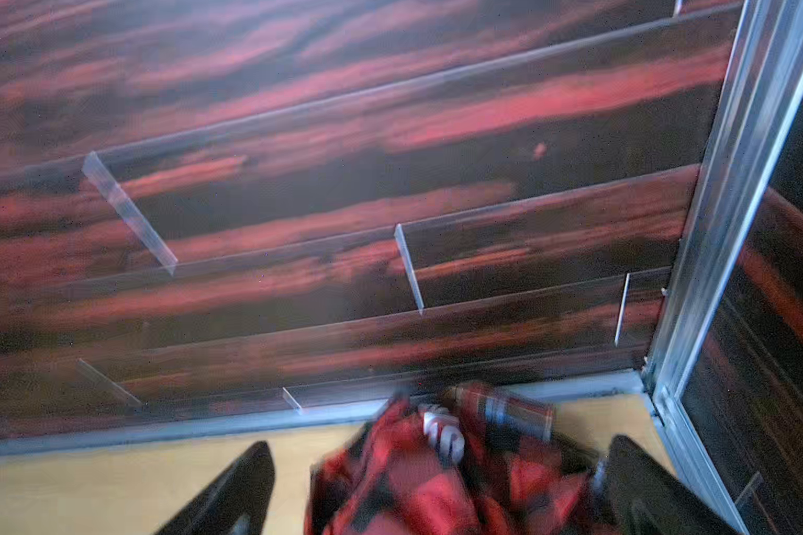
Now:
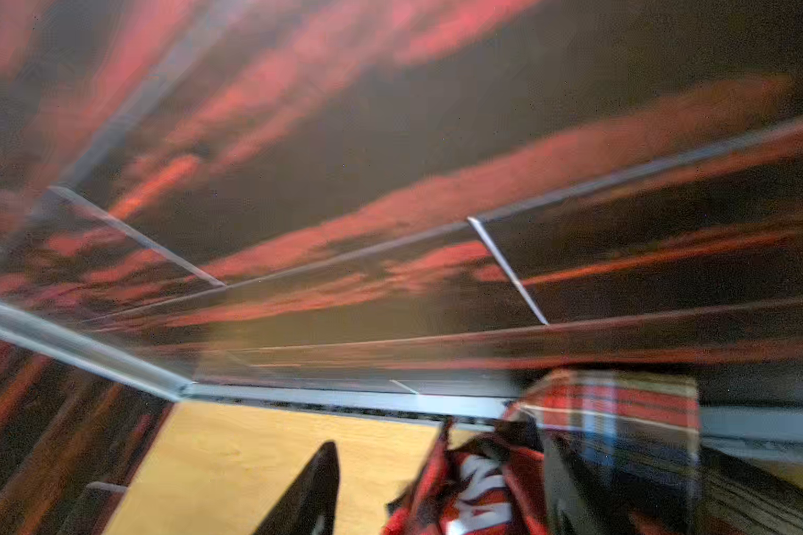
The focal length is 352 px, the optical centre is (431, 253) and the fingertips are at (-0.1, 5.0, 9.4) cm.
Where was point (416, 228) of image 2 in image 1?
[366, 227]
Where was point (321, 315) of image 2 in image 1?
[260, 298]
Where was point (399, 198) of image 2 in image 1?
[362, 207]
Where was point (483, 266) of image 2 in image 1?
[397, 257]
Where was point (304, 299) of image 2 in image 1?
[251, 281]
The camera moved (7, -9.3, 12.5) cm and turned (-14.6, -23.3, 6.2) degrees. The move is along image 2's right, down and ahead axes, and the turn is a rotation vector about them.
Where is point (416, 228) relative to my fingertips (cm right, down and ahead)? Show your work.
Match in image 1: (366, 227)
Lens distortion: small
Without the rotation = (366, 227) rotated by (14.6, 23.3, -6.2) degrees = (504, 131)
Parallax in y = 131 - 228 = -97 px
Pixels from centre = 131 - 253 = -122 px
Depth = (focal length * move down - pixels from centre * move ahead) / parallax = (352 * (-9.3) - (-122) * 12.5) / (-97) = (-3273.6 - (-1525)) / (-97) = -1748.6 / (-97) = 18.0 cm
Right of the camera = (x - centre x) * depth / focal length = (416 - 431) * 18.0 / 352 = -0.8 cm
Down from the camera = (y - centre y) * depth / focal length = (228 - 253) * 18.0 / 352 = -1.3 cm
From the fingertips = (right, down, depth) - fingertips = (-0.8, -1.3, 18.0) - (-0.1, 5.0, 9.4) = (-0.7, -6.3, 8.6) cm
Is that point where the fingertips would close? no
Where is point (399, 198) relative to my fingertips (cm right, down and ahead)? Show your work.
Match in image 1: (362, 207)
Lens distortion: small
Without the rotation = (362, 207) rotated by (14.6, 23.3, -6.2) degrees = (498, 110)
Parallax in x = 498 - 399 = 99 px
Pixels from centre = 498 - 431 = 67 px
Depth = (focal length * move right - pixels from centre * move ahead) / parallax = (352 * 7 - 67 * 12.5) / 99 = (2464 - 837.5) / 99 = 1626.5 / 99 = 16.4 cm
Right of the camera ≈ -1.5 cm
Down from the camera ≈ -2.4 cm
From the fingertips = (right, down, depth) - fingertips = (-1.5, -2.4, 16.4) - (-0.1, 5.0, 9.4) = (-1.4, -7.4, 7.0) cm
Is that point where the fingertips would close? no
